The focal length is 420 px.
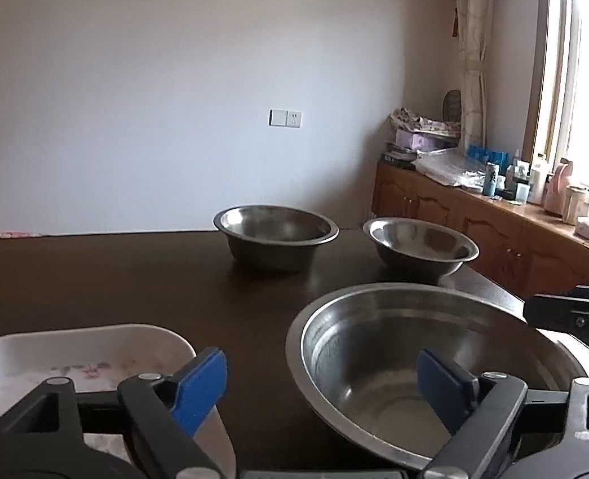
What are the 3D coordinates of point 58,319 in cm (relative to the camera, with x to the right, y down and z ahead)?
(-19.1, 6.1, 29.6)

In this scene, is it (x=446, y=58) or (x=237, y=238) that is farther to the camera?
(x=446, y=58)

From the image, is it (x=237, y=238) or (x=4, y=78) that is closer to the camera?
(x=237, y=238)

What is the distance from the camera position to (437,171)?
6.121 feet

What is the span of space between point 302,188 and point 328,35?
862mm

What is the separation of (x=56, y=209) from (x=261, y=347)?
2.07 metres

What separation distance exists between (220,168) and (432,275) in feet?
6.05

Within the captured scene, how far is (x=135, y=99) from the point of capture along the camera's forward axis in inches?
74.88

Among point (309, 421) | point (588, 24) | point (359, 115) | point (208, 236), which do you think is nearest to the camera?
point (309, 421)

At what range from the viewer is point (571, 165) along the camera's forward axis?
1383mm

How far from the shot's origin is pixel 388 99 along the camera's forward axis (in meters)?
2.27

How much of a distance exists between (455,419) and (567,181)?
1675 mm

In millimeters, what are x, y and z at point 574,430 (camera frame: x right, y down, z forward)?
(53, 36, 61)

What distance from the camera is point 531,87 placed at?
66.77 inches

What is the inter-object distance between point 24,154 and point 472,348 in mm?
2226

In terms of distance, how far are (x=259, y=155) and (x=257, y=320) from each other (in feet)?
6.31

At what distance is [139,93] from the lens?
1897 millimetres

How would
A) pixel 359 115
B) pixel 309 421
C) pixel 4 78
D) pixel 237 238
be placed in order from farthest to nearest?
pixel 359 115 > pixel 4 78 > pixel 237 238 > pixel 309 421

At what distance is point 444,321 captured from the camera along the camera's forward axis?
0.26m

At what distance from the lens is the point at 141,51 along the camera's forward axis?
71.97 inches

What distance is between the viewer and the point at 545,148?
1.73 metres

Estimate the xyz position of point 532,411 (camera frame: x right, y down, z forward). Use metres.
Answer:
(0.054, 0.039, 0.079)

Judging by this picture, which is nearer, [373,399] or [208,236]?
[373,399]
